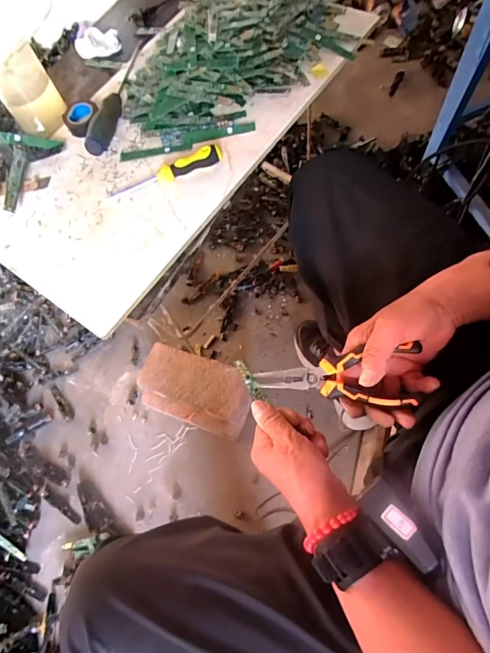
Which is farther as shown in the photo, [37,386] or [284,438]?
[37,386]

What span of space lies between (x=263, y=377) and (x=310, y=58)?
17.47 inches

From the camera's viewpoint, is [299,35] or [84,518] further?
[84,518]

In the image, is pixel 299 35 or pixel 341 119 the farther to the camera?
pixel 341 119

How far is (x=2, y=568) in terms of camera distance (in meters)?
0.72

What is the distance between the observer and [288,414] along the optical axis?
0.38m

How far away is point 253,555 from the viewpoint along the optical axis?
331mm

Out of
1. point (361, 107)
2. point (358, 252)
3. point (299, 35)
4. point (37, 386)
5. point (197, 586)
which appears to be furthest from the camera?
point (361, 107)

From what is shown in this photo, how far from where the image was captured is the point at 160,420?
827 mm

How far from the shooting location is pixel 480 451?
0.28 metres

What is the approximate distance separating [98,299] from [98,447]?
19.19 inches

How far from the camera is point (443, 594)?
0.928 ft

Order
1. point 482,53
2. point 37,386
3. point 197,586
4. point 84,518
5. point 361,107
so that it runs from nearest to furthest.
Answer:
point 197,586 → point 482,53 → point 84,518 → point 37,386 → point 361,107

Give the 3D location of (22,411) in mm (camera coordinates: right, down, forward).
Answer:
(-494, 191, 852)

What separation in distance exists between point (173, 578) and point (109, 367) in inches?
27.06

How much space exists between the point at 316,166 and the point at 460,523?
1.325ft

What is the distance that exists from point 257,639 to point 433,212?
1.471 ft

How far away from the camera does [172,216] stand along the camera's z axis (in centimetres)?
49.6

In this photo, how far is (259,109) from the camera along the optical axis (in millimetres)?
546

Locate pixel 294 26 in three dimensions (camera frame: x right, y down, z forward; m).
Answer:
(0.068, -0.408, 0.571)

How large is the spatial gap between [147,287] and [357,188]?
10.66 inches

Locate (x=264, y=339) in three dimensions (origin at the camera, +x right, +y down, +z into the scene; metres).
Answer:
(0.045, 0.032, 0.889)

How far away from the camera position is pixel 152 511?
759mm
